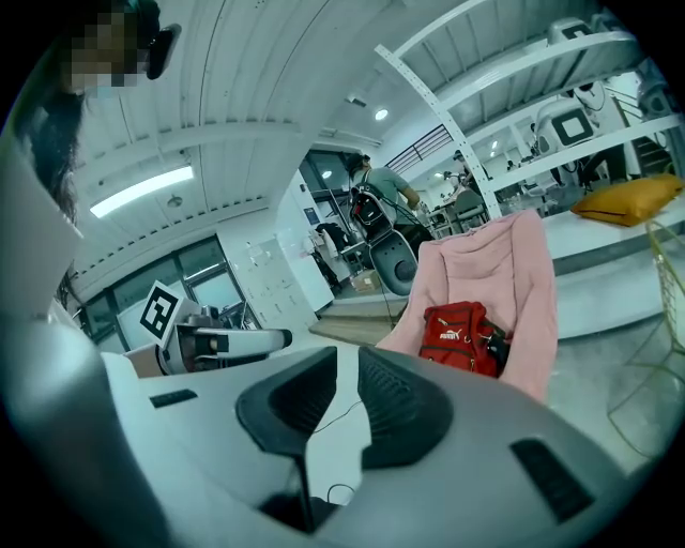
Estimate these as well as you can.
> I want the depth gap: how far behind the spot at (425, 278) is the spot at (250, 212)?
Approx. 7.2 feet.
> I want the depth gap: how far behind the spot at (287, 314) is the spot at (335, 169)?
Approx. 7.8 feet.
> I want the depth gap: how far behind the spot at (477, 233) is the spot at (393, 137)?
Approx. 14.1 feet.
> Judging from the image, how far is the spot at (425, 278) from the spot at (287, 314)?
Approx. 8.3 feet.
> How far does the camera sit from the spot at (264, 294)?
Approx. 8.4 feet.
